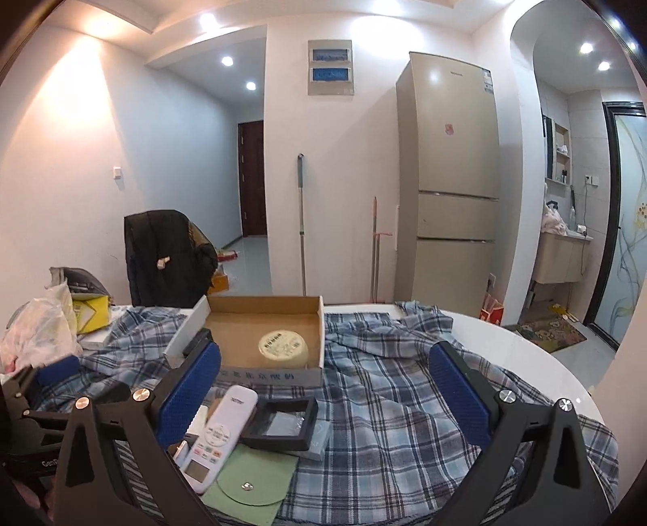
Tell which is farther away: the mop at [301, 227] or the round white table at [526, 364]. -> The mop is farther.
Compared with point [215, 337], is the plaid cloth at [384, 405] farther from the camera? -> no
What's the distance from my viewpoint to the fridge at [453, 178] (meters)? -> 1.116 meters from the camera.
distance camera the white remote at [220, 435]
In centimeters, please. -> 20.5 centimeters from the camera.
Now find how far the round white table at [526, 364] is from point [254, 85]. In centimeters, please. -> approx 385.8 centimeters
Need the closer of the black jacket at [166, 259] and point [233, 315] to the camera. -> The closer one is point [233, 315].
